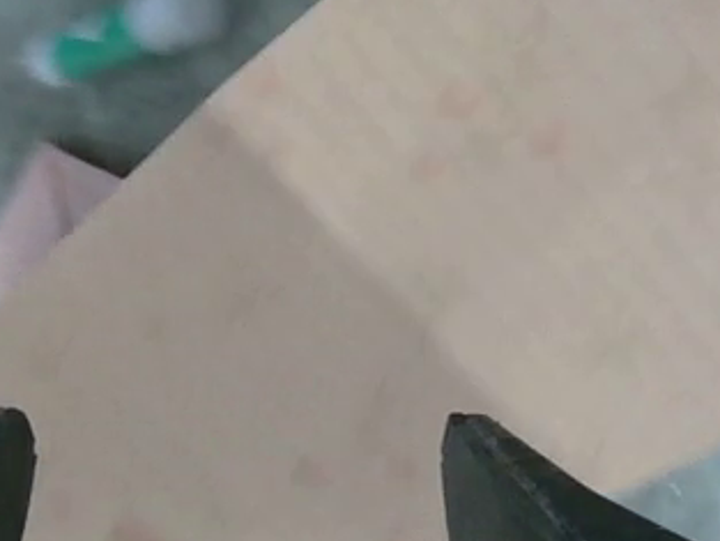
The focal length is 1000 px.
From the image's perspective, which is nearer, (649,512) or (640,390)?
(640,390)

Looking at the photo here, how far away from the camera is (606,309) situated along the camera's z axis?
0.744 feet

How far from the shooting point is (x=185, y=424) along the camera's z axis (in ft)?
0.71

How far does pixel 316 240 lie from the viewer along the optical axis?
8.50 inches

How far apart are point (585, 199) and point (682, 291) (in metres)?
0.03

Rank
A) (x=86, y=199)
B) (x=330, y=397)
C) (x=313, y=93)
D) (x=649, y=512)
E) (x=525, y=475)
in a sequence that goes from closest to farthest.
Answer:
(x=525, y=475) → (x=313, y=93) → (x=330, y=397) → (x=649, y=512) → (x=86, y=199)

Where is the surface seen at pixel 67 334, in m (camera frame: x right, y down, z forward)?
(-0.062, 0.014, 0.205)

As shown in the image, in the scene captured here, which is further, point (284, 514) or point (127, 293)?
point (284, 514)

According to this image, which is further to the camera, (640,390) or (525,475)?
(640,390)

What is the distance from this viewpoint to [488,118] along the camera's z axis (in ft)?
0.68

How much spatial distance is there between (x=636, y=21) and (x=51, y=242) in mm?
291

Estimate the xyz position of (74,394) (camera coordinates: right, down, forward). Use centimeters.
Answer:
(-6.1, 2.7, 20.8)

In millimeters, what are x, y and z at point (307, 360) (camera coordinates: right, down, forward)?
(-12, 20, 221)

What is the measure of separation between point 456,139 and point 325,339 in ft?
0.17

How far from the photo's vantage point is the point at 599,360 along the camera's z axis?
0.23m

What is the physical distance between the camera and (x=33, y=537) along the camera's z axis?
0.707 feet

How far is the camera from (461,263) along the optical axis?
0.22 metres

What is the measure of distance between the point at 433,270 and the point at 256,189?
4.3 centimetres

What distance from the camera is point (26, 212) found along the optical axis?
423mm

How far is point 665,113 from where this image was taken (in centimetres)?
20.9

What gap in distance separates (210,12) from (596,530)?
24.6cm

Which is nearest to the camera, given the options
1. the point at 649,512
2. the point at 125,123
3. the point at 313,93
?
the point at 313,93

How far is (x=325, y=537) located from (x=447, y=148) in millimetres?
95
